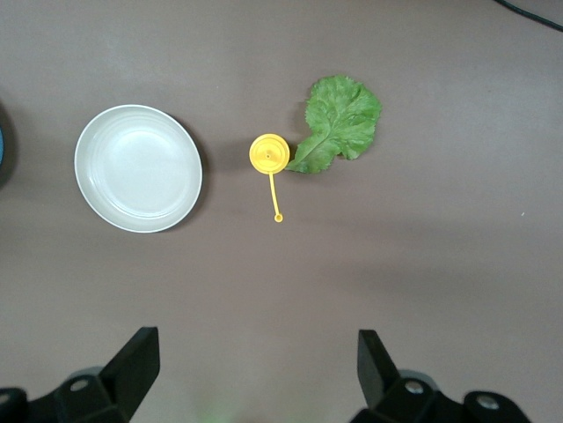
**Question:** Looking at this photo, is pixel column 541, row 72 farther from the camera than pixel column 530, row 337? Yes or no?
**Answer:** no

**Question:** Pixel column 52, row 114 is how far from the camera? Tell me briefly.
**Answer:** I'd estimate 21 inches.

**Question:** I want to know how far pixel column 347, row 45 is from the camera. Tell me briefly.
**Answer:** The camera is 20 inches from pixel column 347, row 45.

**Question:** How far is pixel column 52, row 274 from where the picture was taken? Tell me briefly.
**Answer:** Close to 23 inches.

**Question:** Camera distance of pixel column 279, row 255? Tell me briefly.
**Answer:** Somewhere near 23 inches.

